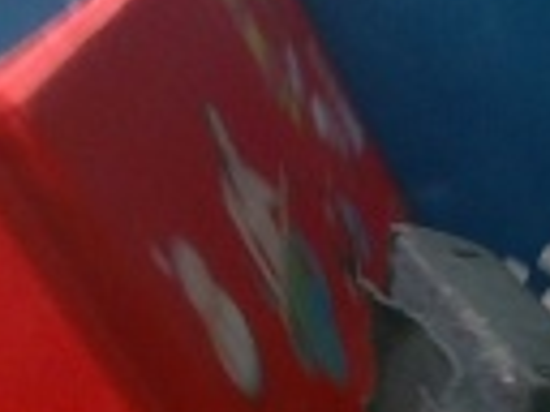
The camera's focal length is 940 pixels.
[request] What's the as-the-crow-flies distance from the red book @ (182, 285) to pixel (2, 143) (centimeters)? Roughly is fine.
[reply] about 2 cm
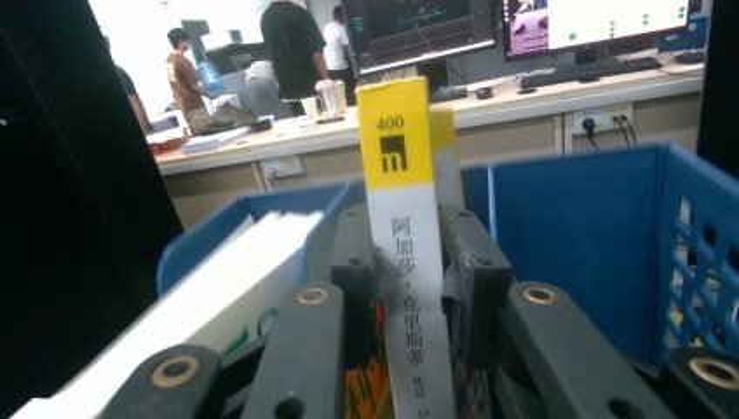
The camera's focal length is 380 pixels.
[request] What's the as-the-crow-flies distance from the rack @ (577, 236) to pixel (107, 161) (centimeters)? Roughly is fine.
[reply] about 149 cm
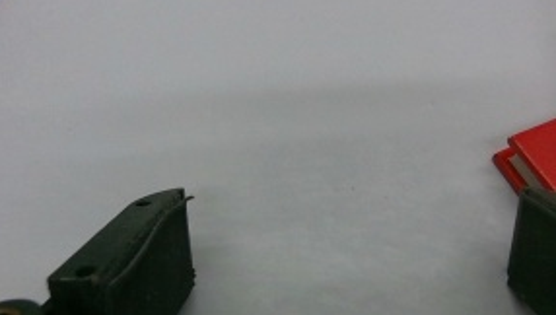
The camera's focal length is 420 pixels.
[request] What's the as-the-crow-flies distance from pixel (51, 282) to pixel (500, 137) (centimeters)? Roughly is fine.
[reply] about 11 cm
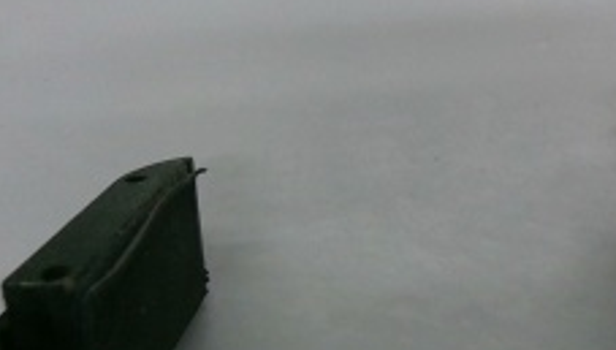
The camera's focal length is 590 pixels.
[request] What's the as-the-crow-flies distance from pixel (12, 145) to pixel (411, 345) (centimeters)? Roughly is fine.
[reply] about 9 cm
